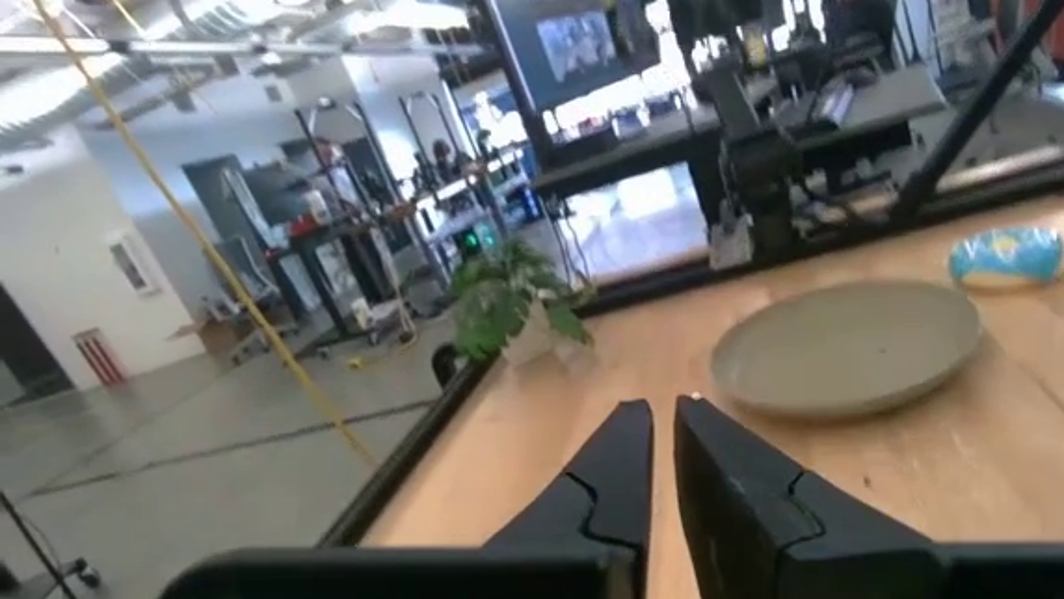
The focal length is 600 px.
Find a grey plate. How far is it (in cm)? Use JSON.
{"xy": [852, 346], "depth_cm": 46.8}
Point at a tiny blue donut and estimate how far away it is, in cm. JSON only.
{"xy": [1010, 257], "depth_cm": 47.5}
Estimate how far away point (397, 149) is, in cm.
463.8
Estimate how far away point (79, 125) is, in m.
4.365
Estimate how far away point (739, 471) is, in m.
0.075
